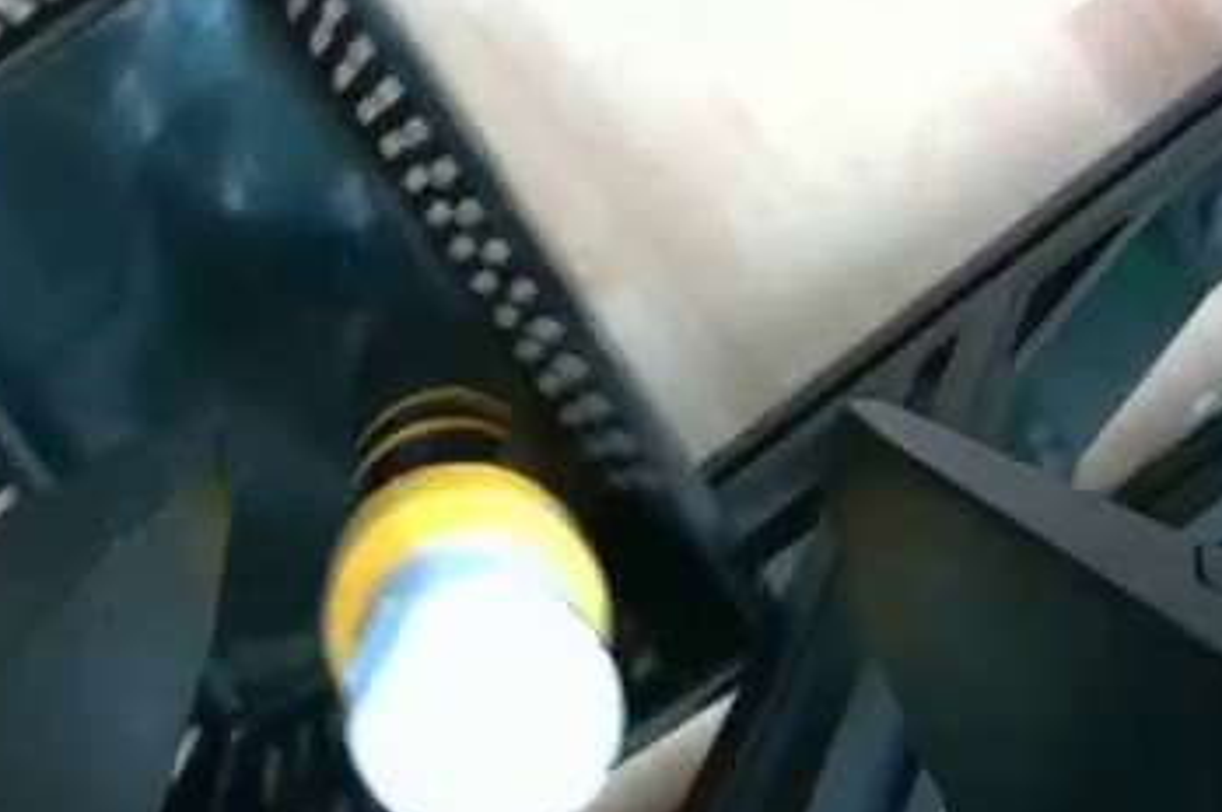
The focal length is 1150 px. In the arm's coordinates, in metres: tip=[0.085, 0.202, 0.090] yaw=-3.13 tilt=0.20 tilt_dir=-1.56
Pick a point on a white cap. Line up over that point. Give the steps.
White cap: pixel (456, 624)
Going straight down, the gripper lands at: (519, 324)
Error right in the image ≈ -0.010 m
Error up in the image ≈ -0.017 m
Image right, in the arm's axes = (cos(yaw), sin(yaw)) = (cos(-3.13), sin(-3.13)) = (-1.000, -0.012)
Image up, in the arm's axes = (-sin(yaw), cos(yaw)) = (0.012, -1.000)
Move = error right · image right + error up · image up = -0.010 · (-1.000, -0.012) + (-0.017) · (0.012, -1.000) = (0.010, 0.017) m
Target = tip + move = (0.085, 0.202) + (0.010, 0.017) = (0.095, 0.219) m
Length of the move = √(0.010² + 0.017²) = 0.01972 m
Lined up before the move (within 0.02 m)? 0.01972 < 0.02, so yes
